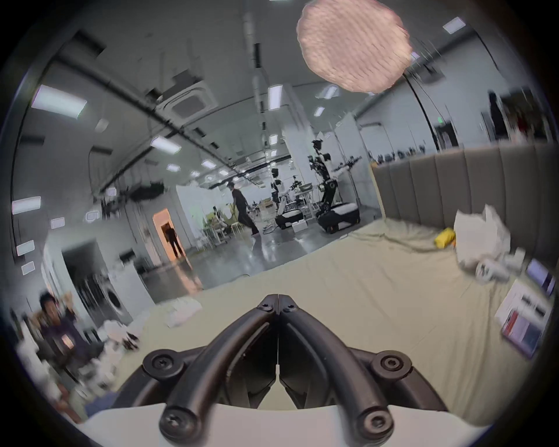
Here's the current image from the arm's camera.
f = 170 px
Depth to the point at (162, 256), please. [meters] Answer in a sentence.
It's roughly 6.07 m from the lens.
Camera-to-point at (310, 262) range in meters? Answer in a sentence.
It's roughly 0.86 m from the lens.
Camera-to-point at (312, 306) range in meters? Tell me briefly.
Close to 0.52 m.
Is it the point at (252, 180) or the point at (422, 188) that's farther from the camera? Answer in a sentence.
It would be the point at (252, 180).
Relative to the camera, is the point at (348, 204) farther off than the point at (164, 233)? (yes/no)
no
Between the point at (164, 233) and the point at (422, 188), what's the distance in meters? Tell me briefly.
Estimated: 7.97 m.
